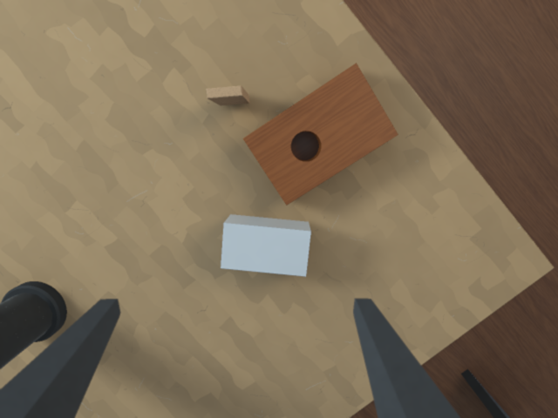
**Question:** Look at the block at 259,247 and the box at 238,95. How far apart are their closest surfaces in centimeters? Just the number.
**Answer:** 15.1

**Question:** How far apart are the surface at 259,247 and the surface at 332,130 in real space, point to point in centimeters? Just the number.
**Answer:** 17.6

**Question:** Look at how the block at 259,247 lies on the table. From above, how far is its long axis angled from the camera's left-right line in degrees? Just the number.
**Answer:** 5

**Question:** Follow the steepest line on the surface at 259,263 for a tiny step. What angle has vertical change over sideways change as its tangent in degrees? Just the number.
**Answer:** 0

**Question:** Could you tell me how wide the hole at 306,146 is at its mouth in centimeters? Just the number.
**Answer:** 3.8

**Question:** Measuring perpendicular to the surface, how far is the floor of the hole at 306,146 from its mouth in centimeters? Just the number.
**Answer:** 3.5

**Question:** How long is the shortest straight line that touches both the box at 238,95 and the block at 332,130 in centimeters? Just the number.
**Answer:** 3.7

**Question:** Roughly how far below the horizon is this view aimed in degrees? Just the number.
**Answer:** 80

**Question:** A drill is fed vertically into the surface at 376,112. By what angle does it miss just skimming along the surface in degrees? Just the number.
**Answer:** 90

